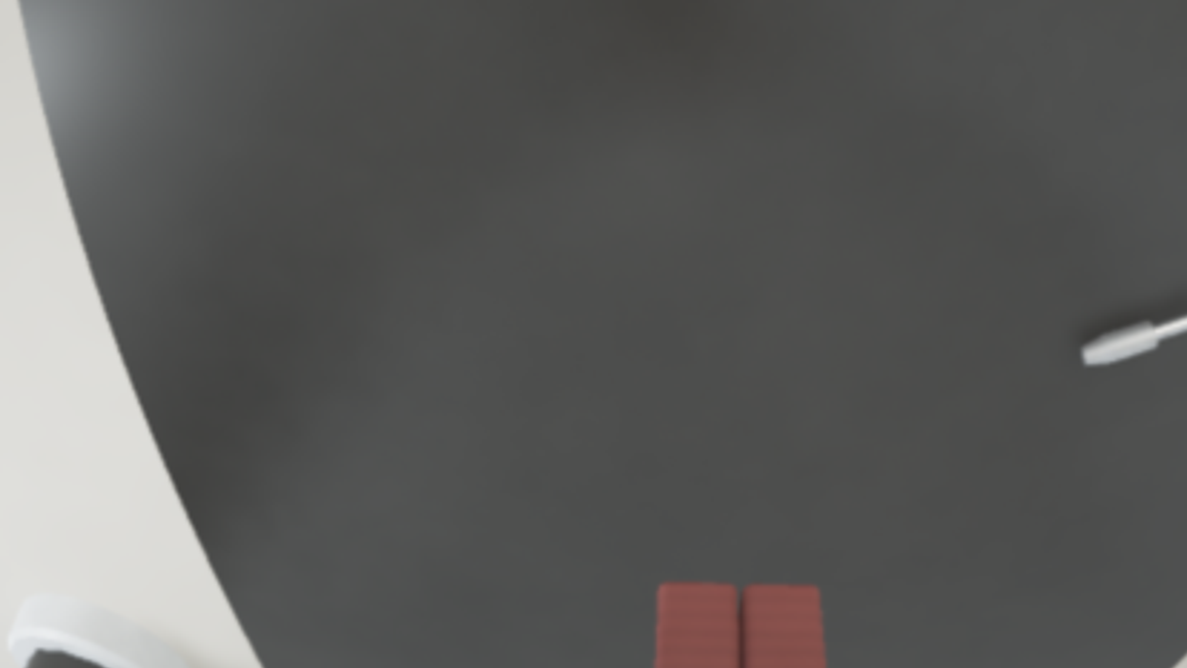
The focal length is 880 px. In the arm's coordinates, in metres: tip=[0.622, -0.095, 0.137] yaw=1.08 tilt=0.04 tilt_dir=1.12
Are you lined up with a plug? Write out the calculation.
Plug: pixel (1139, 336)
Spot straight below the gripper: (704, 234)
Error right in the picture ≈ 0.114 m
Error up in the picture ≈ -0.023 m
Picture right, in the arm's axes = (cos(yaw), sin(yaw)) = (cos(1.08), sin(1.08)) = (0.471, 0.882)
Picture up, in the arm's axes = (-sin(yaw), cos(yaw)) = (-0.882, 0.471)
Move = error right * picture right + error up * picture up = 0.114 * (0.471, 0.882) + (-0.023) * (-0.882, 0.471) = (0.074, 0.090) m
Goal = tip + move = (0.622, -0.095) + (0.074, 0.090) = (0.696, -0.005) m
Distance to move = sqrt(0.074^2 + 0.090^2) = 0.117 m
Lined up (within 0.02 m)? 0.117 >= 0.02, so no
